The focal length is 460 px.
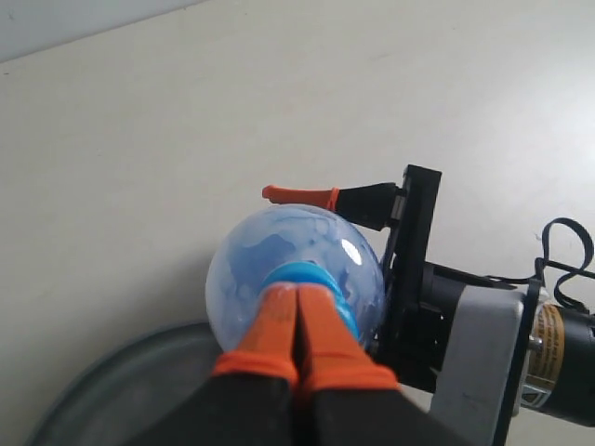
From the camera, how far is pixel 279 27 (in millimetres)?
482

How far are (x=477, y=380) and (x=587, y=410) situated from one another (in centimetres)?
8.3

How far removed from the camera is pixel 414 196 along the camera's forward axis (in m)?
0.249

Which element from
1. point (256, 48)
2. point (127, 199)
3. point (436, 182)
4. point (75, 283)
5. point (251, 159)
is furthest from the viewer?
point (256, 48)

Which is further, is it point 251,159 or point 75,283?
point 251,159

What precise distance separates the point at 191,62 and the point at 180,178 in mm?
123

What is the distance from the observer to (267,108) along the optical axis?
17.47 inches

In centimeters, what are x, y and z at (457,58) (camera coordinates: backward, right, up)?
(-52.1, 18.3, 16.3)

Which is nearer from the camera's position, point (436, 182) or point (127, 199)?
point (436, 182)

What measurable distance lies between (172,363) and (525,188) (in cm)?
37.8

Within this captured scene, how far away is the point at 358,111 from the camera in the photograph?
1.525 ft

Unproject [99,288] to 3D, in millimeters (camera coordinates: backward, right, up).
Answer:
(-352, -149, -66)

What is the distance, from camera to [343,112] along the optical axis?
461mm

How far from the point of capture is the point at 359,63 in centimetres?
48.8

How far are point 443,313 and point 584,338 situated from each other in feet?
0.225

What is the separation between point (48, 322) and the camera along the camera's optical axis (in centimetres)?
33.6

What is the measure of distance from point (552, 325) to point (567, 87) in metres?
0.417

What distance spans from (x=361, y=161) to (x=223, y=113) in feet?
0.456

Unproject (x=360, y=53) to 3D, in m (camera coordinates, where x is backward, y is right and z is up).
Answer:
(-0.493, 0.069, 0.160)

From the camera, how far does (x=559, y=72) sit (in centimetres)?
54.8

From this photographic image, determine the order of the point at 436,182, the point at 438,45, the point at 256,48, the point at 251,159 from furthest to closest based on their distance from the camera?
the point at 438,45 > the point at 256,48 > the point at 251,159 > the point at 436,182

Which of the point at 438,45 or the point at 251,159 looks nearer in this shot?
the point at 251,159

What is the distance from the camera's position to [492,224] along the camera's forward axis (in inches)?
17.68
